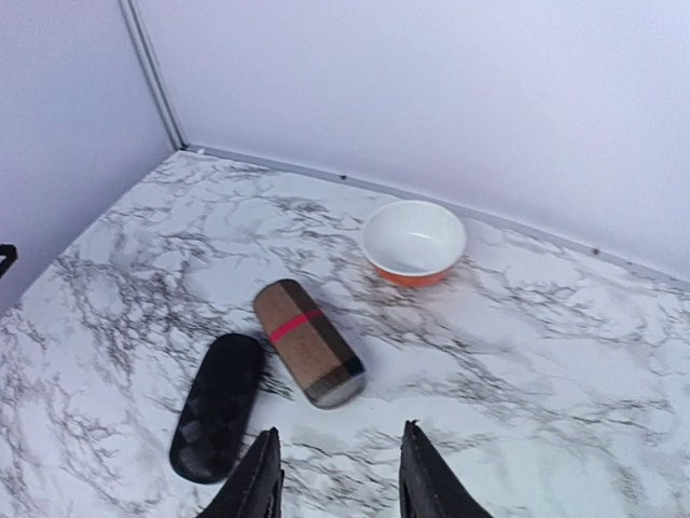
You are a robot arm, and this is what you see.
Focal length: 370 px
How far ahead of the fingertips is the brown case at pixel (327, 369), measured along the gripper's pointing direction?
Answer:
18.6cm in the pointing direction.
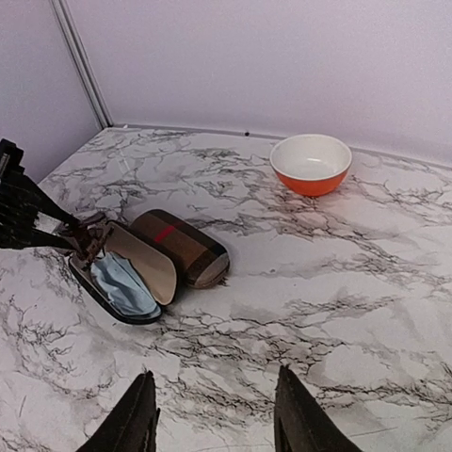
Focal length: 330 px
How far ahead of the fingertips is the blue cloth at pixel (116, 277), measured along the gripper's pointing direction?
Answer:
25.9cm in the pointing direction.
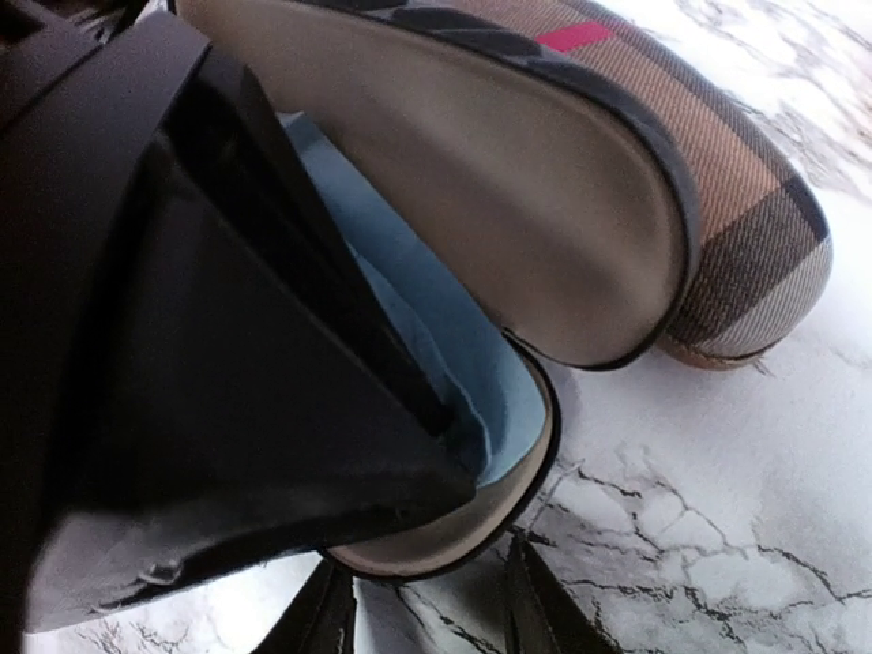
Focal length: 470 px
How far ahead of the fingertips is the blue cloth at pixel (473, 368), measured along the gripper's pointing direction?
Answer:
1.8cm in the pointing direction.
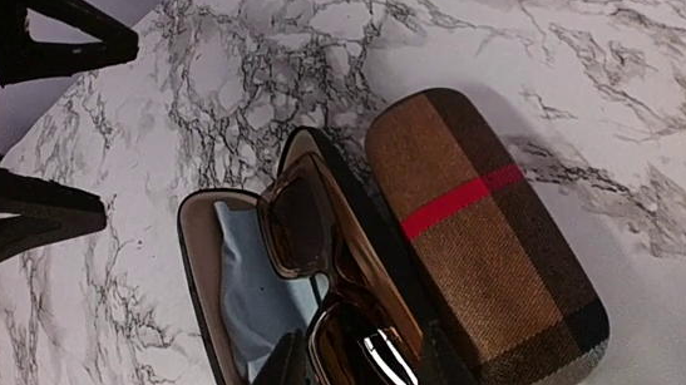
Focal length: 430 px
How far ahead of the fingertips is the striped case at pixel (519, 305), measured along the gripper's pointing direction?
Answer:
3.9cm in the pointing direction.
